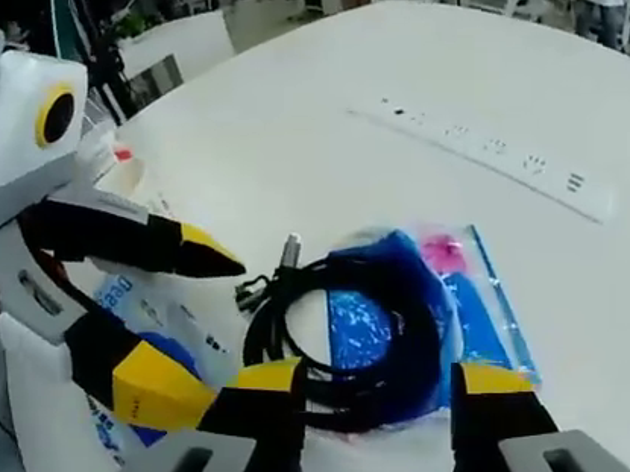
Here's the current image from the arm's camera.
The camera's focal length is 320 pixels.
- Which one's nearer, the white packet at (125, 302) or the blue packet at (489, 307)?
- The blue packet
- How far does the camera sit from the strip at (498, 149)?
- 25.2cm
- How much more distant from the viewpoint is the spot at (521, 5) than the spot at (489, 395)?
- 138.8cm
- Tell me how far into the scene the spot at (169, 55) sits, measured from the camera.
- 160.2cm
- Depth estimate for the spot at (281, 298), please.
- 20.2cm
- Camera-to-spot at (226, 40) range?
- 174.0cm
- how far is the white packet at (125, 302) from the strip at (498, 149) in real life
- 35.5cm
